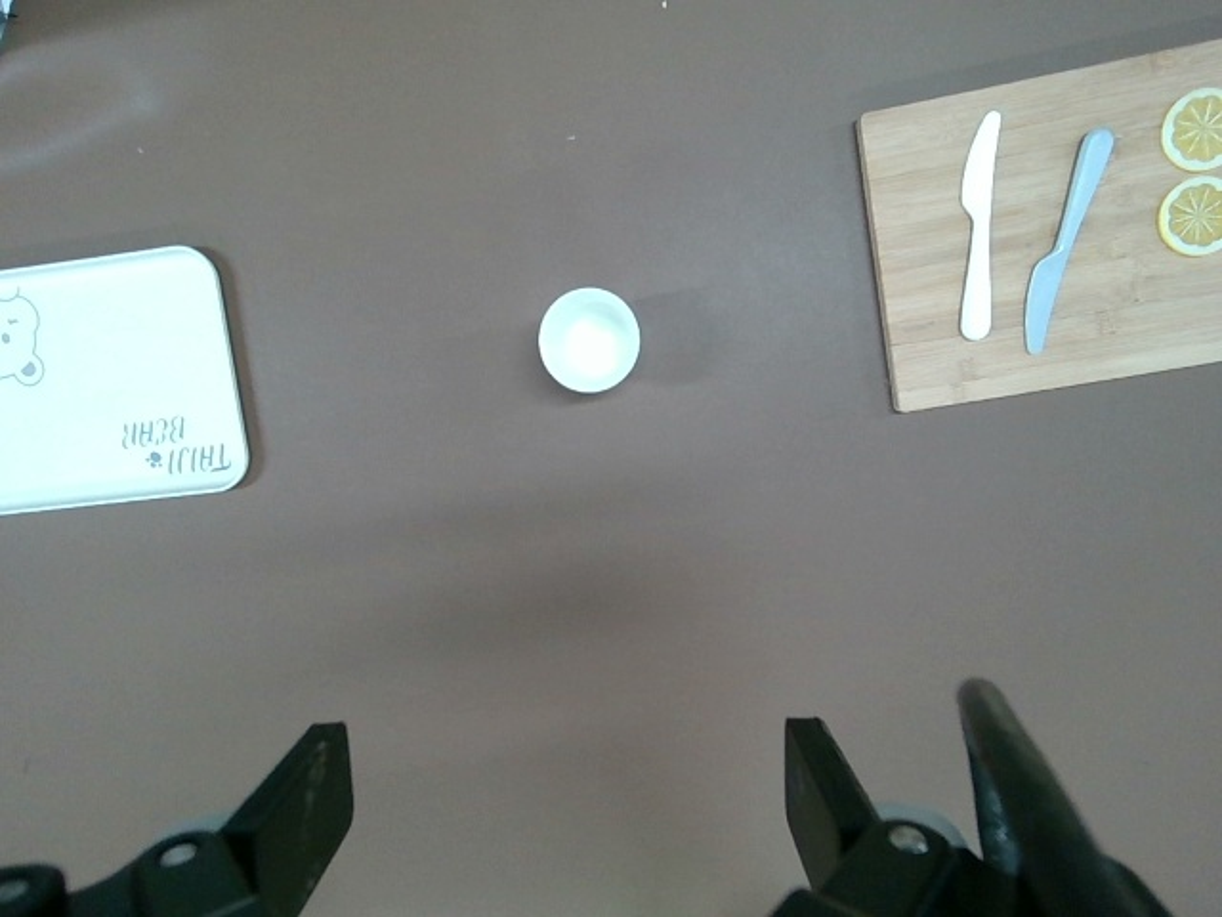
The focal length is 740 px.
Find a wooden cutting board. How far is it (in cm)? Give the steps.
Location: (1138, 306)
Endpoints: (1035, 79), (1083, 383)
Size in the image = √((1083 - 1035)² + (383 - 79)²) = 308 px
Actual size ≈ 23.9 cm
Distance = focal length · actual size / size in the image = 740 · 23.9 / 308 = 57.4 cm
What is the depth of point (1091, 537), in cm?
61.5
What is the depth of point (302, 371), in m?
0.66
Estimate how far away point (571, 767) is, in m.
0.68
